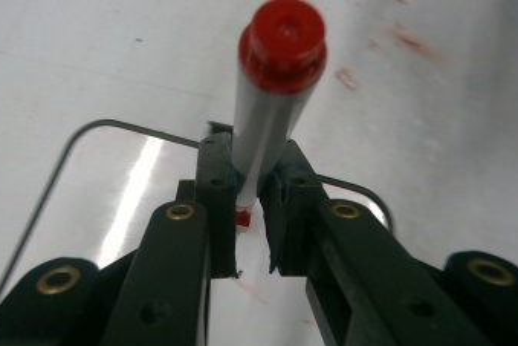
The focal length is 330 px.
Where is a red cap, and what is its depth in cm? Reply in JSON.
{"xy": [283, 49], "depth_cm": 4.8}
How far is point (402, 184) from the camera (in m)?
0.160
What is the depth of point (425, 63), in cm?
18.1
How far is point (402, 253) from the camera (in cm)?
6.3
